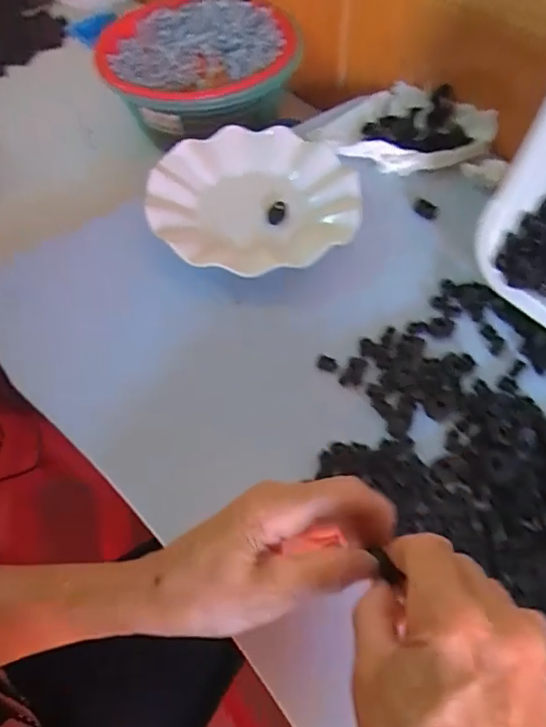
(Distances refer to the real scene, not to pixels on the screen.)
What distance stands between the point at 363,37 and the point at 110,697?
0.639 metres

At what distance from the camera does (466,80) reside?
2.166 feet

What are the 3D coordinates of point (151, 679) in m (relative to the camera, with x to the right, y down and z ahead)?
(-0.106, 0.276, 0.450)

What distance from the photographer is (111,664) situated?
44.6 cm

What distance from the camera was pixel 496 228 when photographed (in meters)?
0.394

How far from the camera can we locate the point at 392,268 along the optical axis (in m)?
0.424

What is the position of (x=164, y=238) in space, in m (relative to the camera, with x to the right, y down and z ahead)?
(-0.090, -0.104, 0.443)

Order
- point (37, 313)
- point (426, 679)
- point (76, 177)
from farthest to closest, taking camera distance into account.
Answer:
point (76, 177) > point (37, 313) > point (426, 679)

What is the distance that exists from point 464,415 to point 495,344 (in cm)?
7.1

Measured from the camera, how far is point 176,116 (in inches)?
23.72

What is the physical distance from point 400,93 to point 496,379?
1.165 feet

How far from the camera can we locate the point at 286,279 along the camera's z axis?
42.4 cm

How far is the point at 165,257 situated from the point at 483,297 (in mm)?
265

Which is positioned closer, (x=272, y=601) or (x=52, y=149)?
(x=272, y=601)

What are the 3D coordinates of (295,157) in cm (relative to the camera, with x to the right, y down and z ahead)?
(2.2, -20.2, 52.5)

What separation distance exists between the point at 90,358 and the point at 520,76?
2.105 ft

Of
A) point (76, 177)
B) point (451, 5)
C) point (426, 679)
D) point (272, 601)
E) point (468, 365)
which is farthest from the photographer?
point (76, 177)

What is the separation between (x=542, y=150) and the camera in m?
0.366

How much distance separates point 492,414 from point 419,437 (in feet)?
0.176

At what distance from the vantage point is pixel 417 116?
0.534 metres

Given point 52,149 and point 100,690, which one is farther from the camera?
point 52,149

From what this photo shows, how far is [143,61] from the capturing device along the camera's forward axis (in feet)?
2.127

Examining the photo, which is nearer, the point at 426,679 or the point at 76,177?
the point at 426,679
